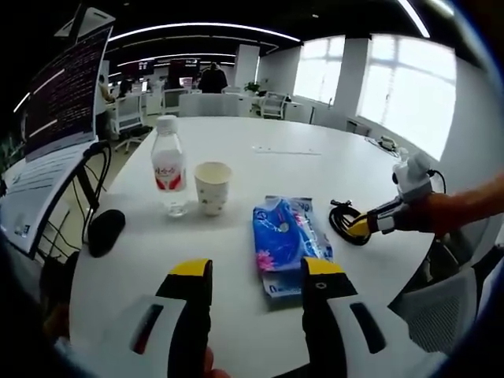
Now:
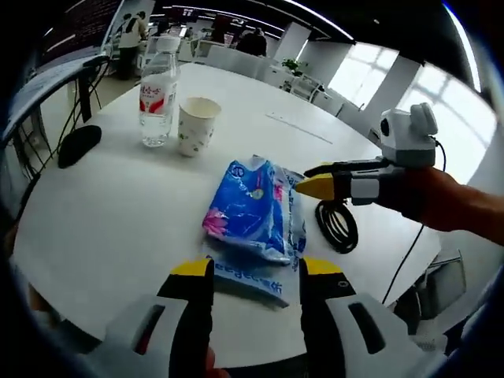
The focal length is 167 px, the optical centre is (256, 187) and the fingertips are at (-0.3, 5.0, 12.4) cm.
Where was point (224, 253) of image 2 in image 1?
[279, 280]
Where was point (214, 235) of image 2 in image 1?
[269, 270]
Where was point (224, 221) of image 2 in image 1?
[271, 257]
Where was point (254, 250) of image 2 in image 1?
[301, 268]
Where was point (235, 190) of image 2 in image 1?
[267, 231]
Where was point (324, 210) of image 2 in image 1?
[335, 218]
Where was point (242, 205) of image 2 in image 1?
[276, 240]
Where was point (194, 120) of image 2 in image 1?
[214, 187]
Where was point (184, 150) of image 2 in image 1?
[209, 211]
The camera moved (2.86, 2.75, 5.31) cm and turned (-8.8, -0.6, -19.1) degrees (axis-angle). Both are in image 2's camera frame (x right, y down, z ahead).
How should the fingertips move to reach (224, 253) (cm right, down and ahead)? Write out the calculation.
Match in image 1: (279, 280)
Lens distortion: large, but it has little effect on this depth
With the camera's turn undone = (279, 280) rotated by (8.8, 0.6, 19.1) degrees = (254, 252)
Parallax in x = 254 - 224 = 30 px
Pixels from centre = 254 - 256 = -2 px
Depth = (focal length * move right - pixels from centre * move ahead) / parallax = (167 * 2.86 - (-2) * 5.31) / 30 = (477.62 - (-10.62)) / 30 = 488.24 / 30 = 16.3 cm
Right of the camera ~ -3.4 cm
Down from the camera ~ 7.0 cm
Offset = (right, down, depth) - fingertips = (-3.4, 7.0, 16.3) - (-0.3, 5.0, 12.4) = (-3.1, 2.0, 3.9) cm
Is that point where the fingertips would close? no
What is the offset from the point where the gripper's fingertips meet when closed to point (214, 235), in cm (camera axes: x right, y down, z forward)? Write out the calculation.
Match in image 1: (269, 270)
Lens distortion: small
With the camera's turn undone = (269, 270) rotated by (8.8, 0.6, 19.1) degrees = (248, 240)
Parallax in x = 248 - 214 = 34 px
Pixels from centre = 248 - 256 = -8 px
Depth = (focal length * move right - pixels from centre * move ahead) / parallax = (167 * 2.86 - (-8) * 5.31) / 34 = (477.62 - (-42.48)) / 34 = 520.1 / 34 = 15.3 cm
Right of the camera ~ -4.1 cm
Down from the camera ~ 4.7 cm
Offset = (right, down, depth) - fingertips = (-4.1, 4.7, 15.3) - (-0.3, 5.0, 12.4) = (-3.8, -0.3, 2.9) cm
Is that point where the fingertips would close? no
